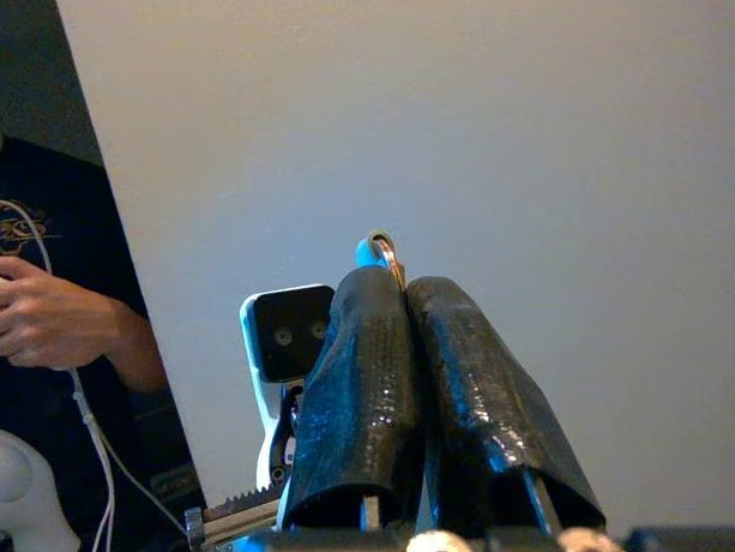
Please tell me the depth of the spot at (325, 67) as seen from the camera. 54.2 cm from the camera.
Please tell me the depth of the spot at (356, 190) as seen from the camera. 53.4 cm from the camera.
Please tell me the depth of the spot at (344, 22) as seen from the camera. 55.2 cm from the camera.
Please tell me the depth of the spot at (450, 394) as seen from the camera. 6.2 cm from the camera.
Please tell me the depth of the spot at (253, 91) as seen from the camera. 52.8 cm from the camera.
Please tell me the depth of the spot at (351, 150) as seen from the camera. 53.7 cm from the camera.
